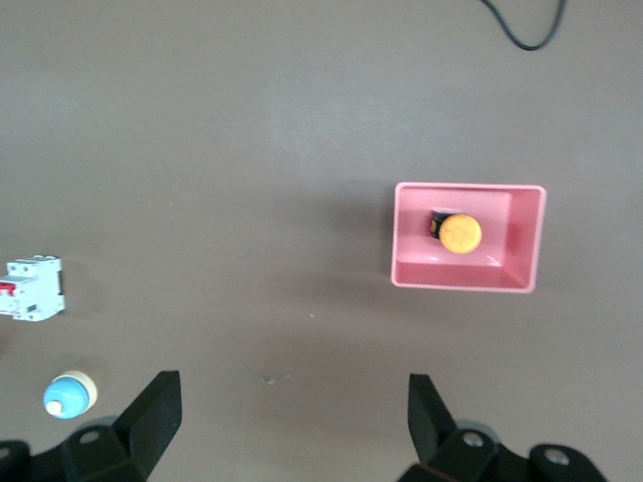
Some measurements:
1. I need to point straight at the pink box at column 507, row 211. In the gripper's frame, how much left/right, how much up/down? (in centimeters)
22.5 cm to the right, 6.2 cm up
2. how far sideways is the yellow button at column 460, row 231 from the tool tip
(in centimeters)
14.6 cm to the right
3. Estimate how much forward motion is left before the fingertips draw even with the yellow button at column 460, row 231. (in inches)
8.7 in
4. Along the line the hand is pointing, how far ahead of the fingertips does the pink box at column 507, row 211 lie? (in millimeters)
289 mm
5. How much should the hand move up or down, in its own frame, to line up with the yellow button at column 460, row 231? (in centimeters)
4.5 cm up
